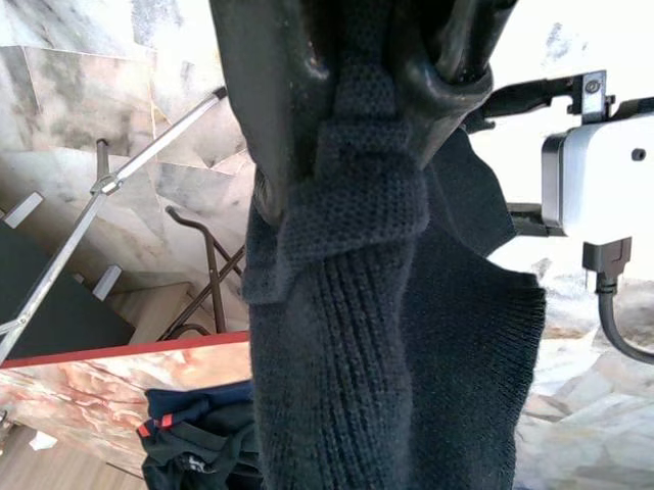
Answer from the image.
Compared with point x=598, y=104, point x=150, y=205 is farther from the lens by 1154 mm.
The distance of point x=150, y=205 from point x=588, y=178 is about 1377 mm.
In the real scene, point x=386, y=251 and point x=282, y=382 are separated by 31 mm, point to point.
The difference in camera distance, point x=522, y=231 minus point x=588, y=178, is 62 mm.
